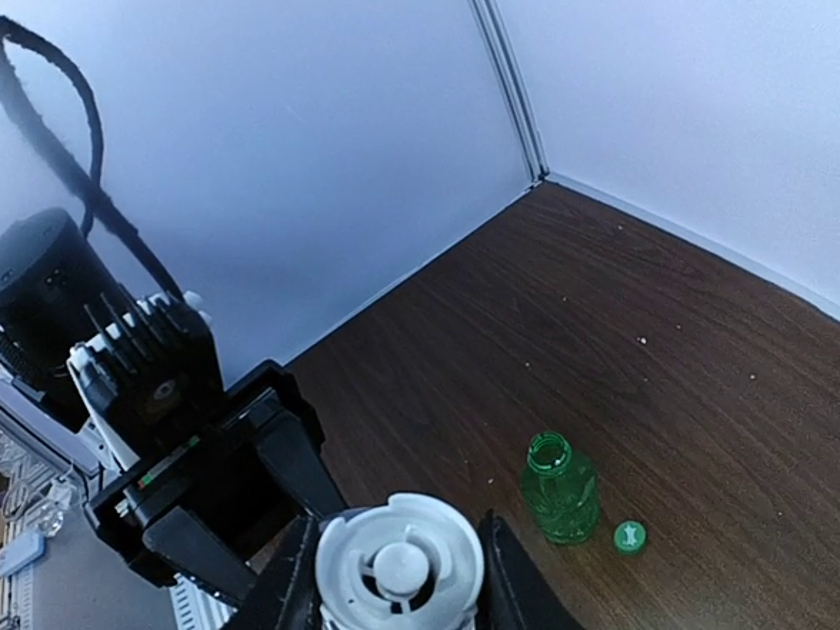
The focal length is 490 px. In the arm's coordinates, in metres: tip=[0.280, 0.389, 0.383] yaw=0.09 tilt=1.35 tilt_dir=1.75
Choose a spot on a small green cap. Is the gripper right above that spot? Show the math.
Small green cap: at (629, 533)
Where the gripper would land: (397, 543)
Error right in the image ≈ 0.080 m
Error up in the image ≈ 0.107 m
Image right, in the arm's axes = (cos(yaw), sin(yaw)) = (cos(0.09), sin(0.09)) = (0.996, 0.090)
Image up, in the arm's axes = (-sin(yaw), cos(yaw)) = (-0.090, 0.996)
Move = error right × image right + error up × image up = 0.080 × (0.996, 0.090) + 0.107 × (-0.090, 0.996) = (0.070, 0.114) m
Goal = tip + move = (0.280, 0.389) + (0.070, 0.114) = (0.350, 0.503) m
Length of the move = √(0.070² + 0.114²) = 0.134 m
Lined up (within 0.02 m)? 0.134 ≥ 0.02, so no
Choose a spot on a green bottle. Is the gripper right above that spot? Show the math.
Green bottle: at (559, 476)
Where the gripper would land: (397, 543)
Error right in the image ≈ 0.032 m
Error up in the image ≈ 0.124 m
Image right, in the arm's axes = (cos(yaw), sin(yaw)) = (cos(0.09), sin(0.09)) = (0.996, 0.090)
Image up, in the arm's axes = (-sin(yaw), cos(yaw)) = (-0.090, 0.996)
Move = error right × image right + error up × image up = 0.032 × (0.996, 0.090) + 0.124 × (-0.090, 0.996) = (0.021, 0.126) m
Goal = tip + move = (0.280, 0.389) + (0.021, 0.126) = (0.301, 0.515) m
Length of the move = √(0.021² + 0.126²) = 0.128 m
Lined up (within 0.02 m)? 0.128 ≥ 0.02, so no
